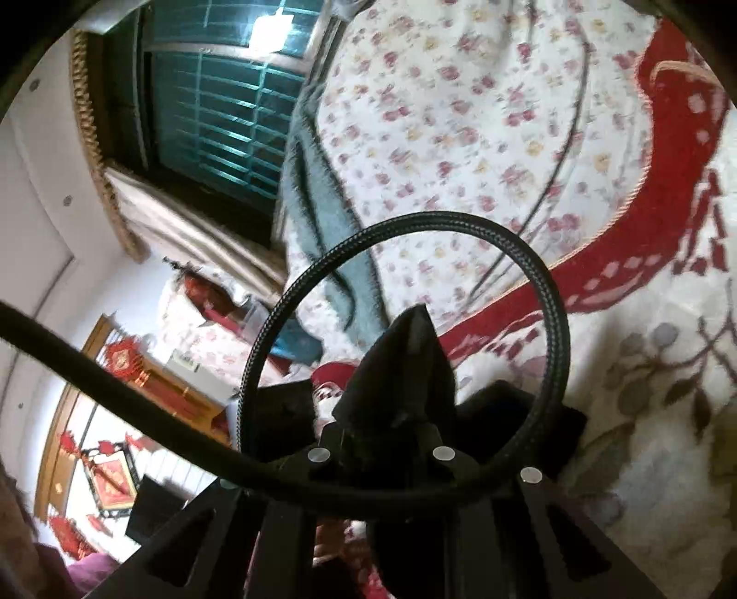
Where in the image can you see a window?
(217, 116)

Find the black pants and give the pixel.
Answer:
(405,369)

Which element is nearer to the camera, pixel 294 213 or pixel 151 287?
pixel 294 213

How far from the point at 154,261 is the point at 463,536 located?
10.006 ft

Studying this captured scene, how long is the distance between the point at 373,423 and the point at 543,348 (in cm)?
23.3

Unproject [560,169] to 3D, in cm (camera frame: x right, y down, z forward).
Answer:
(23.6, -19.1, 24.8)

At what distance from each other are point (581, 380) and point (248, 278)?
1.336 meters

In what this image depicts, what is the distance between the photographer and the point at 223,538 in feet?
0.150

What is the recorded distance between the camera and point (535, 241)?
0.330m

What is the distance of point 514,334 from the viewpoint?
0.323 metres

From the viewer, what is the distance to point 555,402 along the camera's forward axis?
2.82 inches

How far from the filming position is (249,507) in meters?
0.063

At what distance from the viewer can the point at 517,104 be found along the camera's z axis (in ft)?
0.834

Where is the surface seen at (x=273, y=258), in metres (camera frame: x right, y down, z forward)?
(-0.471, -0.326, 1.313)

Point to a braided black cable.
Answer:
(554, 316)

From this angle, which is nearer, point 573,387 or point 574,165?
point 573,387

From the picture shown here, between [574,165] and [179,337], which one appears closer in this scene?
[574,165]

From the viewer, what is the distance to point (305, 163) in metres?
0.582

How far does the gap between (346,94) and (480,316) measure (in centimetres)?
49.4

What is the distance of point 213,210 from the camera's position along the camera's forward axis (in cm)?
133.2
